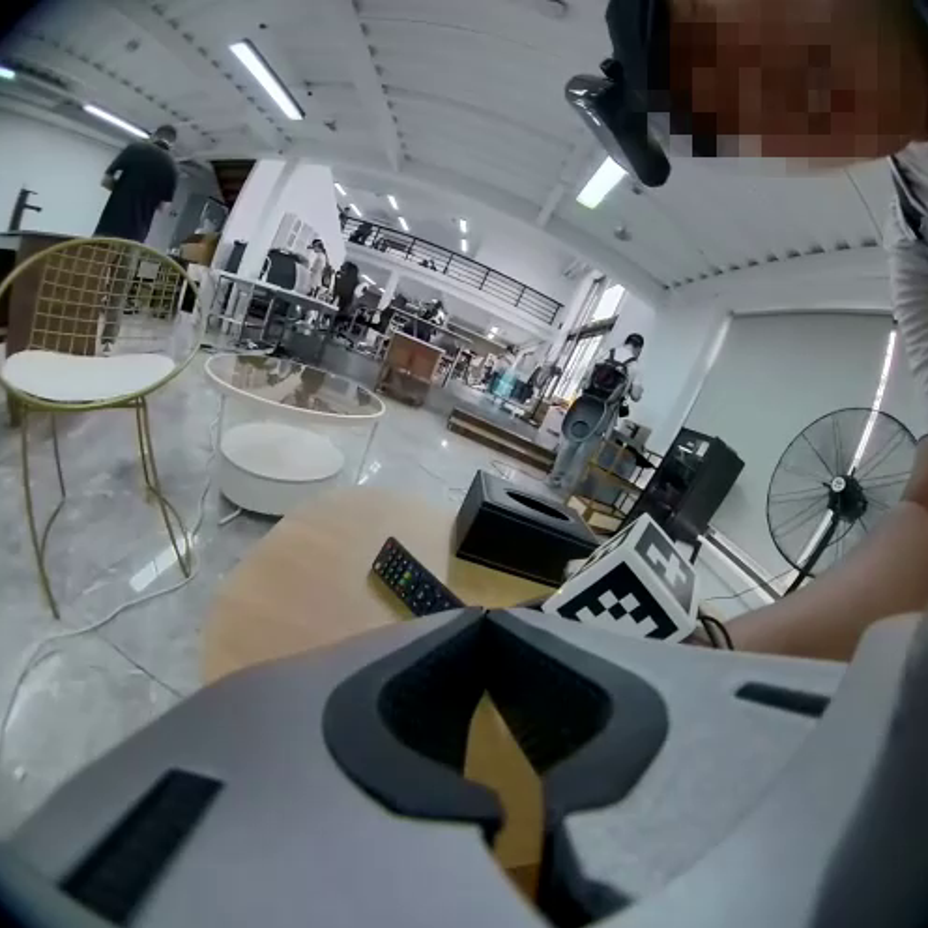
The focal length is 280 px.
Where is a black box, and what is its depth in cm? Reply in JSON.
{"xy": [513, 530], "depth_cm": 38.2}
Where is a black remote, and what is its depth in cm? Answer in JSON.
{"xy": [397, 567], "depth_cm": 29.4}
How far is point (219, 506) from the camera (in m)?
0.74
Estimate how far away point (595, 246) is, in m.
2.85
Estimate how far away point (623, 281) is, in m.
3.07
